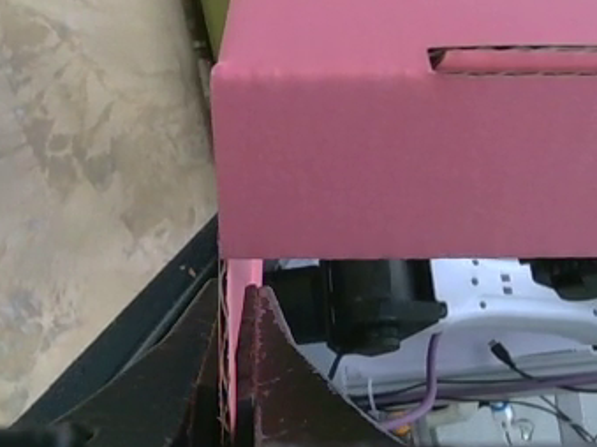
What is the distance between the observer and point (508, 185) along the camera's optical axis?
0.10 metres

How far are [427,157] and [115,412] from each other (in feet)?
0.17

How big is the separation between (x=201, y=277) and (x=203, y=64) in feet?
0.61

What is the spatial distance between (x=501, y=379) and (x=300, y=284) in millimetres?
402

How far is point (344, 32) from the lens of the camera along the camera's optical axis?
0.10 m

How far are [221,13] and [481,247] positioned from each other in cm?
47.3

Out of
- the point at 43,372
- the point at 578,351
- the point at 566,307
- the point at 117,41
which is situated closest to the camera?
the point at 43,372

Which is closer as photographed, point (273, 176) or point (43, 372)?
point (273, 176)

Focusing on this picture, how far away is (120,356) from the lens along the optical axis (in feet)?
1.27

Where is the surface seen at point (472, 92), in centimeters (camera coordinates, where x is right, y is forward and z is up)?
(2.2, 8.8, 1.7)

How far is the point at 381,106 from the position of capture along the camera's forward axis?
0.09 metres

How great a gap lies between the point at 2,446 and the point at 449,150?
0.238 feet

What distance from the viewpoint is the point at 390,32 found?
9.5 centimetres

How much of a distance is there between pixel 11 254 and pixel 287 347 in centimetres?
23.8

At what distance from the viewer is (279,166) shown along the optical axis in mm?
94

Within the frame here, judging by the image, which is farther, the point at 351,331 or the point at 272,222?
the point at 351,331

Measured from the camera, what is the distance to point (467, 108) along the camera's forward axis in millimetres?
89

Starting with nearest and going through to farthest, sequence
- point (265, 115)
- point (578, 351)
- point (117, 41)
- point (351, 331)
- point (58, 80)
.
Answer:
point (265, 115) < point (58, 80) < point (117, 41) < point (351, 331) < point (578, 351)

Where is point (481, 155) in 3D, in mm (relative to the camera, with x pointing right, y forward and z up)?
(25, 94, 9)

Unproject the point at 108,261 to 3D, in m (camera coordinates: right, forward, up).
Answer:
(-0.108, 0.387, -0.021)

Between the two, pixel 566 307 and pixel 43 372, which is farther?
pixel 566 307

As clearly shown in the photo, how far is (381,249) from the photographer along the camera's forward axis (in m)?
0.10

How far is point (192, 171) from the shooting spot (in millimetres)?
525
